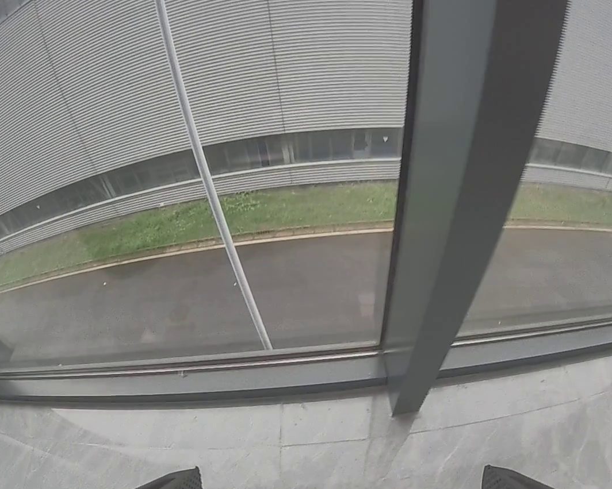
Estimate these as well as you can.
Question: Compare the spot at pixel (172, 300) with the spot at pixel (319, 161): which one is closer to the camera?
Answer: spot at pixel (319, 161)

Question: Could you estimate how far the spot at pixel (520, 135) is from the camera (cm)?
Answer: 22.3

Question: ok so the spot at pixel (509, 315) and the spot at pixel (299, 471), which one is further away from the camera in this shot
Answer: spot at pixel (509, 315)

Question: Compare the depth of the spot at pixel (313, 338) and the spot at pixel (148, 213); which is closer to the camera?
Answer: spot at pixel (148, 213)

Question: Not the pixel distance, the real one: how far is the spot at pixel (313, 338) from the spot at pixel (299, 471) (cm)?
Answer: 29.8

